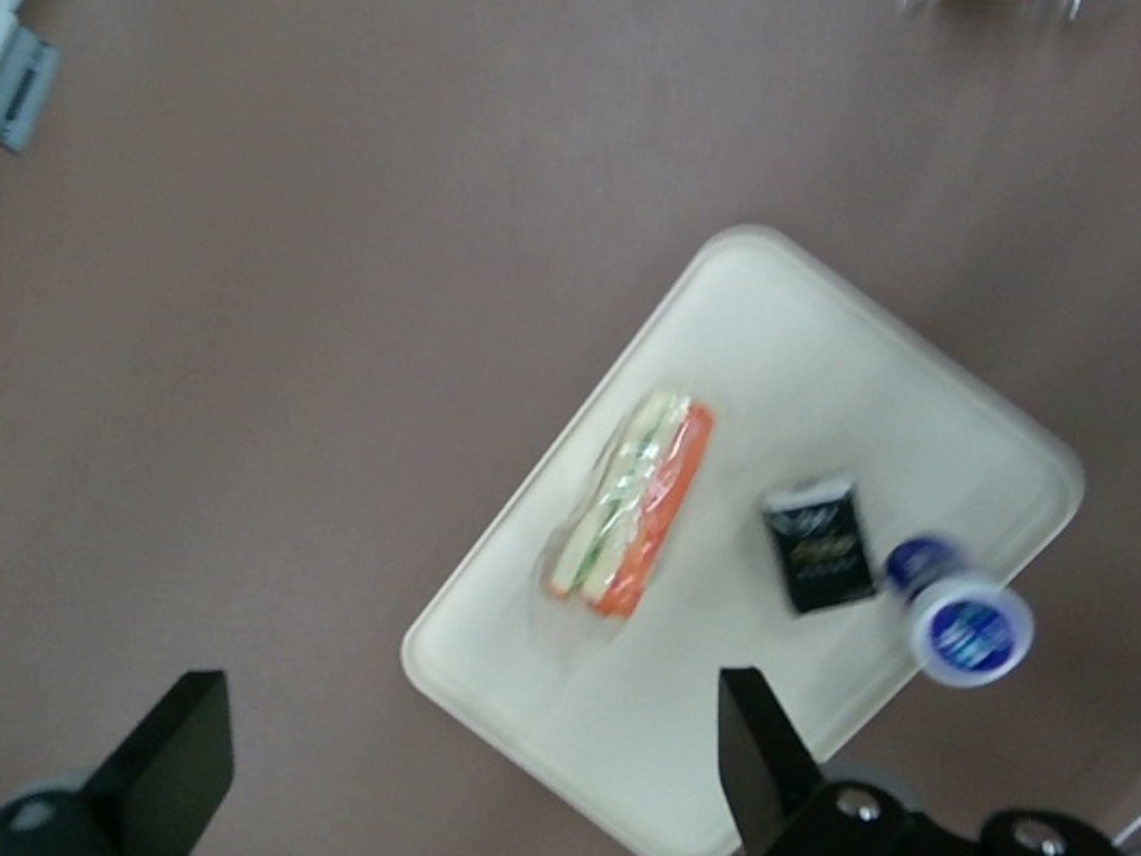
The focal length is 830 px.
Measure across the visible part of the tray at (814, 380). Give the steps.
Real size ≈ 38.6 cm
Edges: (567, 798), (919, 340)
Size in the image = √((919 - 567)² + (798 - 340)²) = 578 px
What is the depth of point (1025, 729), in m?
0.52
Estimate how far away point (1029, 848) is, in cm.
8.5
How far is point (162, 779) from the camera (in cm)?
11.6
